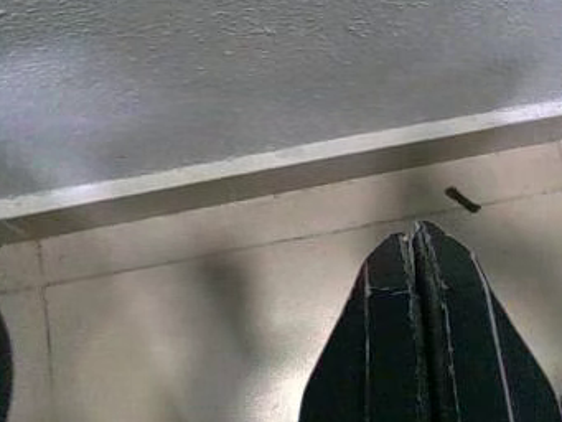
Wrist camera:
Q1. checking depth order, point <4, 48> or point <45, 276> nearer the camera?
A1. point <4, 48>

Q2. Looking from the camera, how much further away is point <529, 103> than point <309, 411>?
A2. 55.3 cm

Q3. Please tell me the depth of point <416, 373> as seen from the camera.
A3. 7.5 cm

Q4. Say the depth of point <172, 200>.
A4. 69.5 cm

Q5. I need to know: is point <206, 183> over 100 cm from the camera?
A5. no

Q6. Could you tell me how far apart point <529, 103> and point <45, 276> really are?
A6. 53.7 cm

